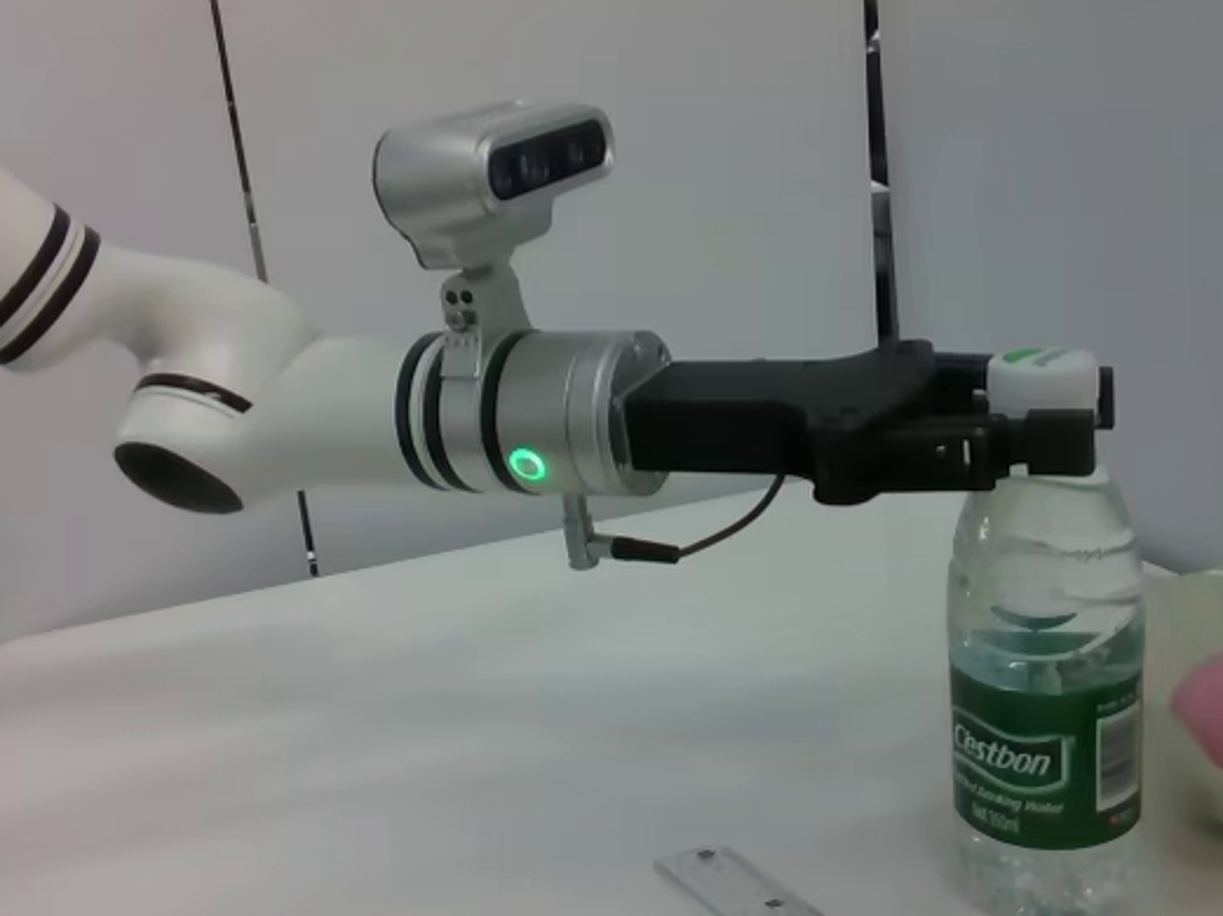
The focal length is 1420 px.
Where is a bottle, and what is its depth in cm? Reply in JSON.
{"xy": [1048, 578], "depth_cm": 43.2}
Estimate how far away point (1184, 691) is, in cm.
50.9
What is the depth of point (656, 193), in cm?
92.9
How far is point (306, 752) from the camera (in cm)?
64.0
